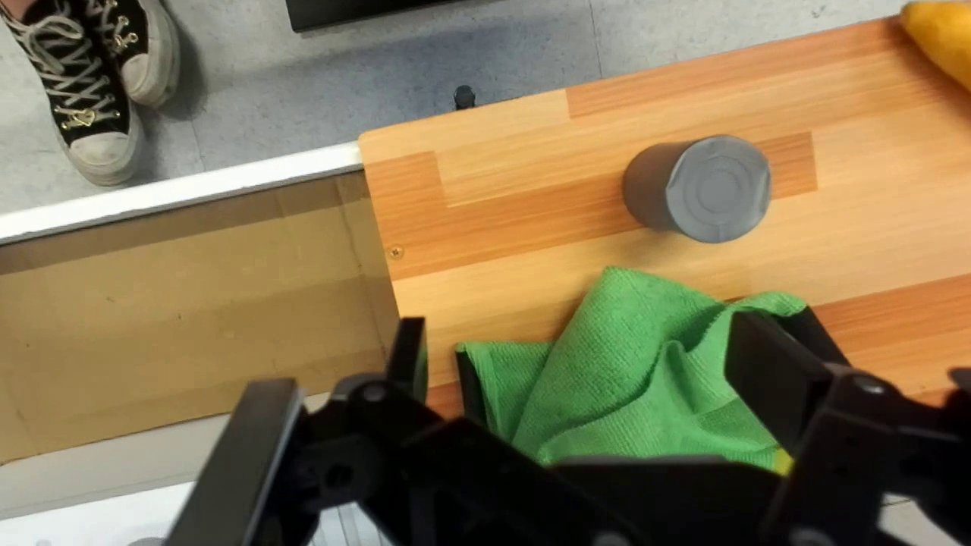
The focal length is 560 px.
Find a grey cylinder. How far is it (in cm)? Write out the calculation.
Location: (696, 183)
Opposite edges: (691, 141), (705, 242)
Apparent size = √((705 - 691)² + (242 - 141)²) = 102 px
True size ≈ 4.2 cm
Depth = focal length · true size / apparent size = 560 · 4.2 / 102 = 23.1 cm
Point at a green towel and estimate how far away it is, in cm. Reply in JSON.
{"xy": [615, 391], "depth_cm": 27.6}
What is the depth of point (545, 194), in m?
0.300
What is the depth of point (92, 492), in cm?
35.7
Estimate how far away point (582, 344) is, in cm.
28.1
